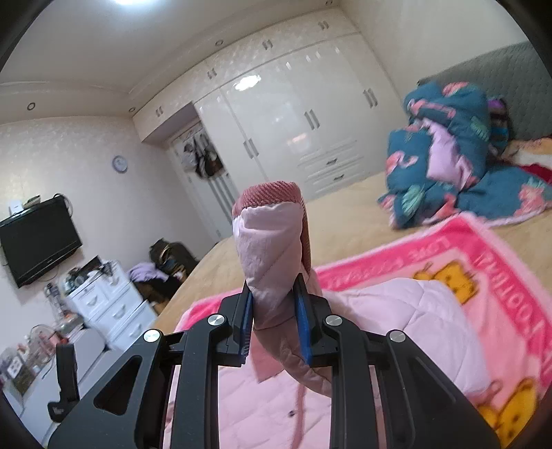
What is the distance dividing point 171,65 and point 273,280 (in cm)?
304.3

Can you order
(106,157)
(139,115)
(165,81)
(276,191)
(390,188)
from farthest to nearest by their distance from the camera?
(139,115) → (165,81) → (106,157) → (390,188) → (276,191)

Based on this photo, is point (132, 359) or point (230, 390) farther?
point (230, 390)

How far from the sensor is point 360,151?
7.469 ft

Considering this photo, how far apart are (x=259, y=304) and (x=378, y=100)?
9.121ft

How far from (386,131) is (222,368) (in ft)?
8.959

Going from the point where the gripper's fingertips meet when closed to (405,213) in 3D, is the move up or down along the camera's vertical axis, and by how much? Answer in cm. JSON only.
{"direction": "up", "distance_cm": 8.1}

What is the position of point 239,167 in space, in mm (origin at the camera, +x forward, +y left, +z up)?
(2517, 429, 736)

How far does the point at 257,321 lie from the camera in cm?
10.4

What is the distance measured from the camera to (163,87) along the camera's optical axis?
220.4cm

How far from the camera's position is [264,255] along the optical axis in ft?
0.317

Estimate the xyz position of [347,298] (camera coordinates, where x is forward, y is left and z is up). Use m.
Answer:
(0.160, -0.060, -0.059)

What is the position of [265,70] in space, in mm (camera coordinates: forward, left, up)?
(2053, 105, 1897)

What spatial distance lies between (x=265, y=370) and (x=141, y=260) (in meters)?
2.172

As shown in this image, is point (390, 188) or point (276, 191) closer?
point (276, 191)

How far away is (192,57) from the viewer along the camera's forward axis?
1.923 meters

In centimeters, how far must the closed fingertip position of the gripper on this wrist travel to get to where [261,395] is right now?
33.5

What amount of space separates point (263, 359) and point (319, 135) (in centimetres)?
238.9

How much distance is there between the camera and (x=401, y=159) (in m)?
0.752

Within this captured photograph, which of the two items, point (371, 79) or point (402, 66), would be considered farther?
point (371, 79)

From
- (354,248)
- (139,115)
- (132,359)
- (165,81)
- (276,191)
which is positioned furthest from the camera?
(139,115)

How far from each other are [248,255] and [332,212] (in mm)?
1132

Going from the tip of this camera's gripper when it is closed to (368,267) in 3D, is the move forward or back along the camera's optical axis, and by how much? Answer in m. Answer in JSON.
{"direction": "forward", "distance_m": 0.428}

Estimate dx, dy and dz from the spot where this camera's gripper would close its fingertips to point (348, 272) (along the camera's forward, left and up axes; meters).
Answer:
(0.454, -0.214, -0.096)

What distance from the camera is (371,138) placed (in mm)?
2196

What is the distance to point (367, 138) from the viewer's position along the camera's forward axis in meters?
2.208

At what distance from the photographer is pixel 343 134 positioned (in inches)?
88.04
